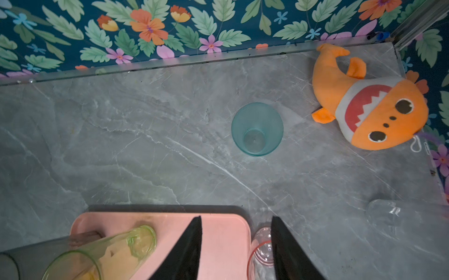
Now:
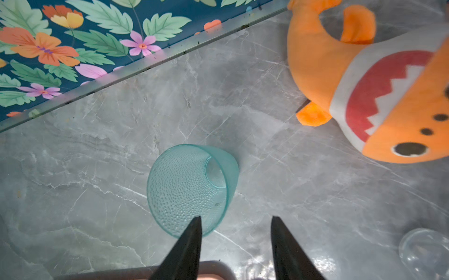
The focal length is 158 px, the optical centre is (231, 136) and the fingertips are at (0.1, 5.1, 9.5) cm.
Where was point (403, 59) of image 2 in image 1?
[378, 88]
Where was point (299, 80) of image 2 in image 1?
[318, 91]
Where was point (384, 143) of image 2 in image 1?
[365, 131]
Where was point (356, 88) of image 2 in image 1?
[353, 99]
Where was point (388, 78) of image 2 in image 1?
[370, 96]
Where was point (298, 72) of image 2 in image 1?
[318, 87]
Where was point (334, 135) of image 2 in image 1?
[334, 132]
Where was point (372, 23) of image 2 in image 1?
[364, 69]
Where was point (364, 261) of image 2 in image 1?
[343, 217]
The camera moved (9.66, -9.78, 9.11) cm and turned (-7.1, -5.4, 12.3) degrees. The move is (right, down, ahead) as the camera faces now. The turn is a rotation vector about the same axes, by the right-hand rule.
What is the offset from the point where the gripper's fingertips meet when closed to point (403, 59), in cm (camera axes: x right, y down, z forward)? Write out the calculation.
In image 1: (378, 88)
Lens distortion: small
With the camera's turn undone = (378, 88) rotated by (7.1, 5.4, -12.3) degrees = (401, 22)
Parallax in y = 22 - 59 = -37 px
Pixels from centre = 22 - 136 = -114 px
Depth = (focal length * move down - pixels from centre * move ahead) / parallax = (158 * (-9.78) - (-114) * 9.11) / (-37) = (-1545.24 - (-1038.54)) / (-37) = -506.7 / (-37) = 13.7 cm
Right of the camera ~ 15.1 cm
Down from the camera ~ -6.4 cm
Offset = (right, down, depth) - fingertips = (15.1, -6.4, 13.7) - (0.1, 5.1, 9.5) = (15.0, -11.5, 4.2) cm
Between the fingers? no
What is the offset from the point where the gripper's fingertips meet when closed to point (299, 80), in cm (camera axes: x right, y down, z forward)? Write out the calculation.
In image 1: (318, 91)
Lens distortion: small
With the camera's turn undone = (318, 91) rotated by (7.1, 5.4, -12.3) degrees = (328, 44)
Parallax in y = 44 - 80 = -36 px
Pixels from centre = 44 - 136 = -92 px
Depth = (focal length * move down - pixels from centre * move ahead) / parallax = (158 * (-9.78) - (-92) * 9.11) / (-36) = (-1545.24 - (-838.12)) / (-36) = -707.12 / (-36) = 19.6 cm
Right of the camera ~ 8.4 cm
Down from the camera ~ -6.5 cm
Offset = (right, down, depth) - fingertips = (8.4, -6.5, 19.6) - (0.1, 5.1, 9.5) = (8.3, -11.6, 10.1) cm
Between the fingers? no
